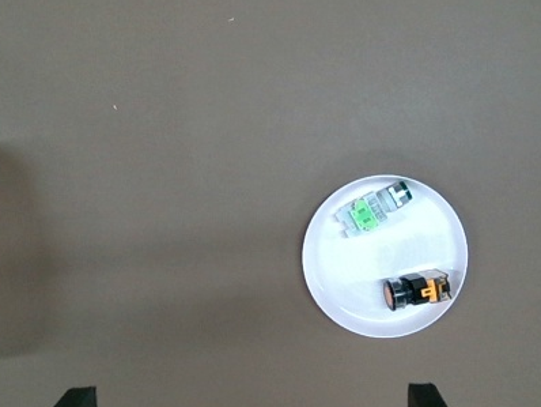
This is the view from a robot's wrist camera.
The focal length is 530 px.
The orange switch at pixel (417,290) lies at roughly 0.572 metres from the camera.
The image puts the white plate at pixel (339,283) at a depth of 0.609 metres.
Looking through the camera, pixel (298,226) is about 0.610 metres away.
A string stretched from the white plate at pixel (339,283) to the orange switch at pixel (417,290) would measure 0.090 metres.
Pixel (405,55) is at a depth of 0.588 metres.
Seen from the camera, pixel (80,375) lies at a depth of 0.641 metres.
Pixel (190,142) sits 0.612 metres from the camera.
